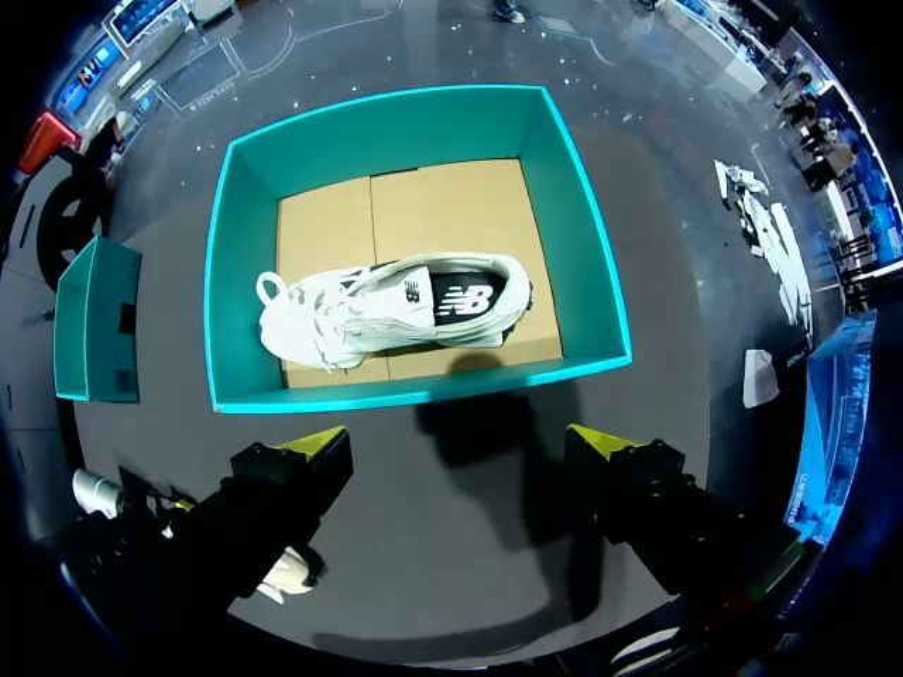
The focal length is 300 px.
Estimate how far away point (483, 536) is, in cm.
32.1
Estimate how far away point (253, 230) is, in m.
0.291
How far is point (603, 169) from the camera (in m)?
0.394
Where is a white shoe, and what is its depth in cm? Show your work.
Position in the image: (395, 302)
Opposite edges: (390, 263), (400, 349)
Size in the image = √((400 − 390)² + (349 − 263)²) = 87 px
True size ≈ 7.5 cm
Depth = focal length × true size / size in the image = 300 × 7.5 / 87 = 25.9 cm
